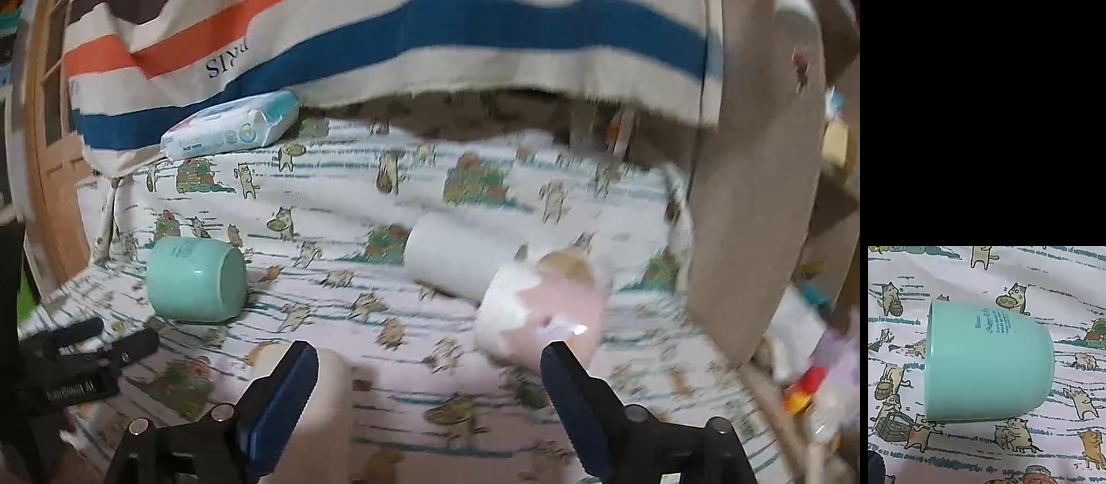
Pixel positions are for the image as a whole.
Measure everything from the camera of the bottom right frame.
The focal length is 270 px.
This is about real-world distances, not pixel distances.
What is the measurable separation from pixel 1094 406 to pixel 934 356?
175 mm

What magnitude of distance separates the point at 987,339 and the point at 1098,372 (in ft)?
0.656

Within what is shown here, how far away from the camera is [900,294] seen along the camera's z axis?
0.328 m

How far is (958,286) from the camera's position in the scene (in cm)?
32.5

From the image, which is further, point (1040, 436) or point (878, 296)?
point (878, 296)

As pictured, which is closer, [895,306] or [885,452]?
[885,452]

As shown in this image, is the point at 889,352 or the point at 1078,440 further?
the point at 889,352

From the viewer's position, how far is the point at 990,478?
17.4 centimetres

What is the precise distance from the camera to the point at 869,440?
187 millimetres

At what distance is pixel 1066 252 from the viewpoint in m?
0.303

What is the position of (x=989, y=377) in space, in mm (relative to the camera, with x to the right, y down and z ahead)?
(2, 8, 177)

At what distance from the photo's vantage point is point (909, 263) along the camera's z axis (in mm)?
303

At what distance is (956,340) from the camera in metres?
0.169

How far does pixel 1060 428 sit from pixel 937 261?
0.230 metres

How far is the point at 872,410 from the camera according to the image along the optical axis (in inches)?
8.50

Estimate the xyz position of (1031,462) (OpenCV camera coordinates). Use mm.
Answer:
(32, 71, 188)
